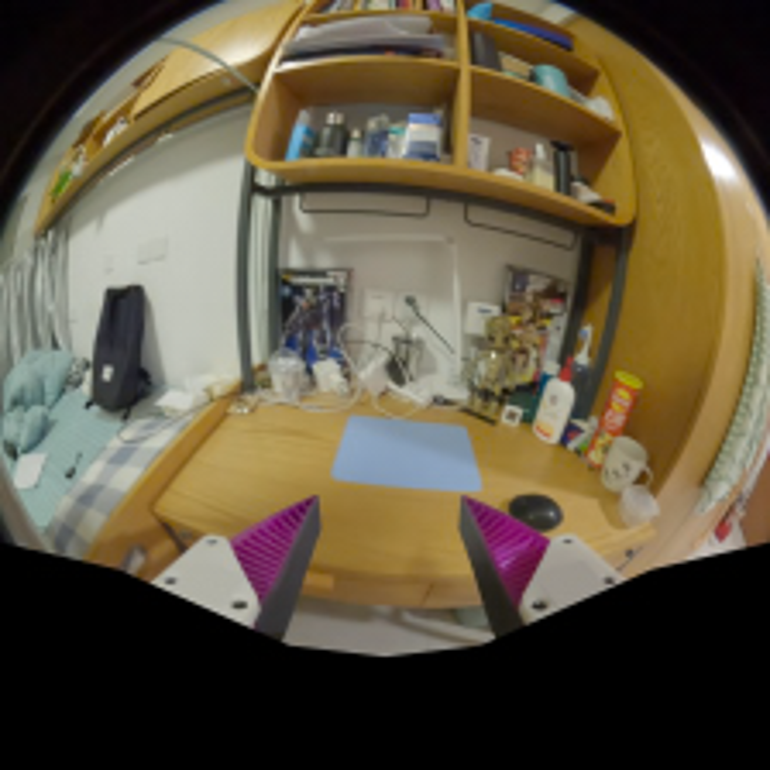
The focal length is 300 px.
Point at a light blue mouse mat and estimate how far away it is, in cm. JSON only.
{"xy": [407, 452], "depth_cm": 57.6}
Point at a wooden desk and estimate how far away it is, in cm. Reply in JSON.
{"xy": [259, 465], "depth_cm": 50.5}
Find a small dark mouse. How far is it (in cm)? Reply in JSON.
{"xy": [534, 517], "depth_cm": 39.3}
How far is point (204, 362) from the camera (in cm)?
94.7
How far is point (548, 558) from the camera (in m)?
0.082
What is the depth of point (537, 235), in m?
0.683
